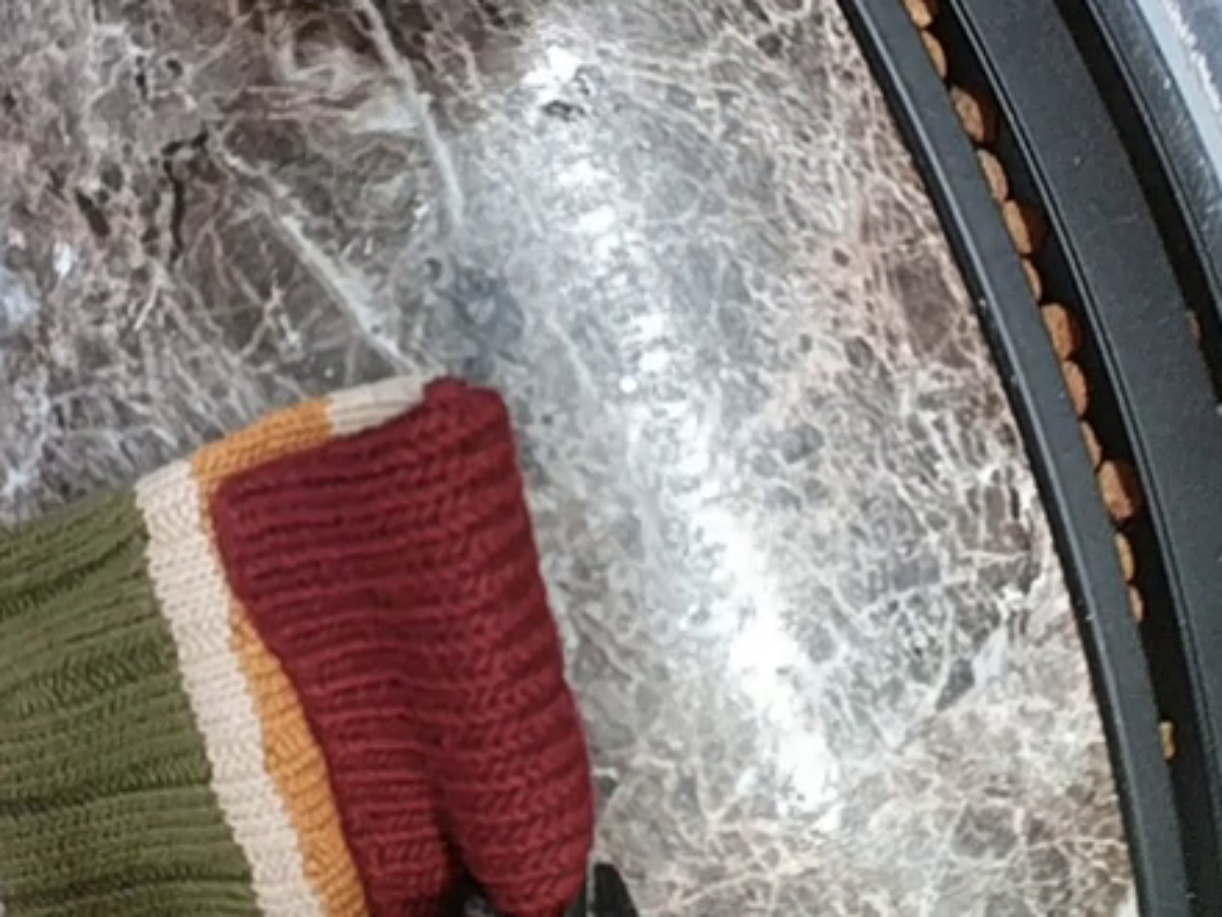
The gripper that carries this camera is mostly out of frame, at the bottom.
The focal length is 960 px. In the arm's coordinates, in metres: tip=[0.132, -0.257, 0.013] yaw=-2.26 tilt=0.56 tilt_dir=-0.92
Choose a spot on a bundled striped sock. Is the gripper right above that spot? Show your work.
Bundled striped sock: pixel (137, 773)
Where the gripper would land: (541, 906)
Gap right in the image ≈ -0.042 m
Gap up in the image ≈ 0.015 m
Image right, in the arm's axes = (cos(yaw), sin(yaw)) = (cos(-2.26), sin(-2.26)) = (-0.636, -0.772)
Image up, in the arm's axes = (-sin(yaw), cos(yaw)) = (0.772, -0.636)
Move = gap right · image right + gap up · image up = -0.042 · (-0.636, -0.772) + 0.015 · (0.772, -0.636) = (0.038, 0.023) m
Goal = tip + move = (0.132, -0.257) + (0.038, 0.023) = (0.170, -0.234) m
Length of the move = √(0.038² + 0.023²) = 0.044 m
Lined up (within 0.02 m)? 0.044 ≥ 0.02, so no
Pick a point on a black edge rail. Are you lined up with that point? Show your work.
Black edge rail: pixel (970, 218)
Where the gripper would land: (541, 906)
Gap right in the image ≈ 0.061 m
Gap up in the image ≈ 0.080 m
Image right, in the arm's axes = (cos(yaw), sin(yaw)) = (cos(-2.26), sin(-2.26)) = (-0.636, -0.772)
Image up, in the arm's axes = (-sin(yaw), cos(yaw)) = (0.772, -0.636)
Move = gap right · image right + gap up · image up = 0.061 · (-0.636, -0.772) + 0.080 · (0.772, -0.636) = (0.023, -0.098) m
Goal = tip + move = (0.132, -0.257) + (0.023, -0.098) = (0.155, -0.355) m
Length of the move = √(0.023² + (-0.098)²) = 0.101 m
Lined up (within 0.02 m)? 0.101 ≥ 0.02, so no
